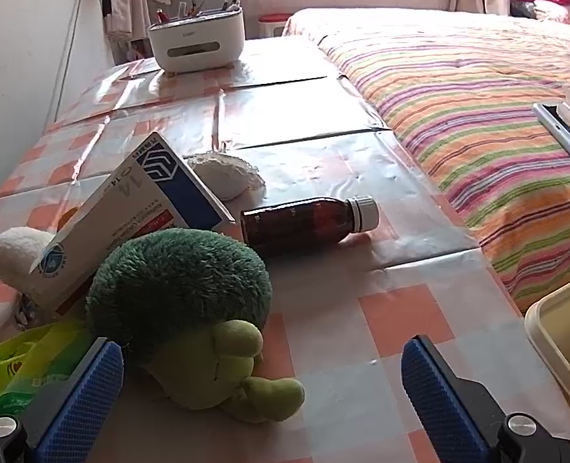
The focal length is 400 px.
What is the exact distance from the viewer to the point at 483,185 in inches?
16.42

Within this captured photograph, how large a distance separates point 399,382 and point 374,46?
85.5cm

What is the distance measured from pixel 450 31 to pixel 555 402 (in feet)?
3.67

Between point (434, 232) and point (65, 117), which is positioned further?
point (65, 117)

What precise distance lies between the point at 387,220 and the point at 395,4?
9.043 feet

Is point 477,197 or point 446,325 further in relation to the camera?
point 477,197

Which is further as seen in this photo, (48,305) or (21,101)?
(21,101)

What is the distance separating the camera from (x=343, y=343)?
263 millimetres

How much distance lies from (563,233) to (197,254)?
394mm

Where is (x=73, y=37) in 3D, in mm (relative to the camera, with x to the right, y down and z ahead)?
(-696, -657, 1103)

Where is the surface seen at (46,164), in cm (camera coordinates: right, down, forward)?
(-36.6, -10.5, 53.9)

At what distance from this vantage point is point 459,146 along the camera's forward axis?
0.47m

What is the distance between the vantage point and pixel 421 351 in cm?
10.8

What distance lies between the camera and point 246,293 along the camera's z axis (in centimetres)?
21.6

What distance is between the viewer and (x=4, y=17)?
724 mm

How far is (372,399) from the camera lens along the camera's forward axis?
228 mm

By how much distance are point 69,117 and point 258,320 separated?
2.303 feet

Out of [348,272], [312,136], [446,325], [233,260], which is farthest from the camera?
[312,136]

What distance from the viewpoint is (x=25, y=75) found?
33.36 inches

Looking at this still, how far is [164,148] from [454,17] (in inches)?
56.70

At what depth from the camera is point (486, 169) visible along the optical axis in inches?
16.87

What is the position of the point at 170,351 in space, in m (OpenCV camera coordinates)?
(-0.059, 0.062, 0.197)

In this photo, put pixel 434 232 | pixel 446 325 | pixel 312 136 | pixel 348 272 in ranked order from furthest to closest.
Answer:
pixel 312 136 > pixel 434 232 > pixel 348 272 > pixel 446 325
